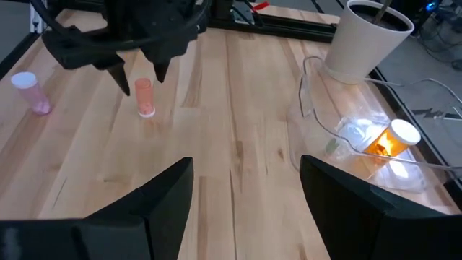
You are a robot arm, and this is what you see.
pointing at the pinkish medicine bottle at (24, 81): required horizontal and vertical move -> It needs 0.278 metres left and 0.005 metres up.
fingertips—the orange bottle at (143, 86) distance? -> approx 0.274 metres
